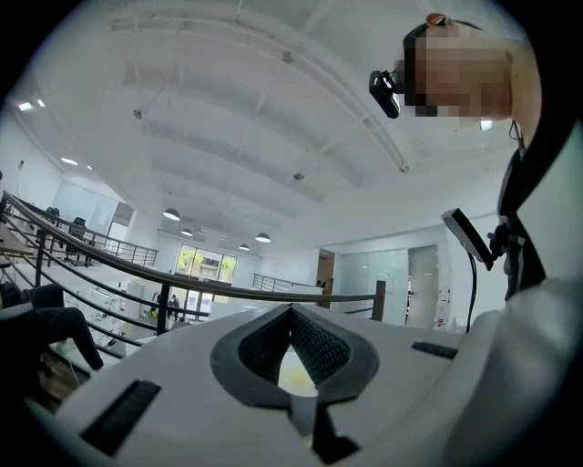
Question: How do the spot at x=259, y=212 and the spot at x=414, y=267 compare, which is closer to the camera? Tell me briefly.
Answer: The spot at x=414, y=267 sits closer.

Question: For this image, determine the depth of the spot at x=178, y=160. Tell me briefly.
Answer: Looks like 3.12 m.

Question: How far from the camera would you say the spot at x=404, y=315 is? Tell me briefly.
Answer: About 3.11 m from the camera.

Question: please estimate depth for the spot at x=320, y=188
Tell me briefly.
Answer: Looks like 3.86 m.

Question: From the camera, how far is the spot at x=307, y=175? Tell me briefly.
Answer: The spot at x=307, y=175 sits about 3.48 m away.

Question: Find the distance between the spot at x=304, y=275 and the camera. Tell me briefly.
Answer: Its depth is about 4.85 m.

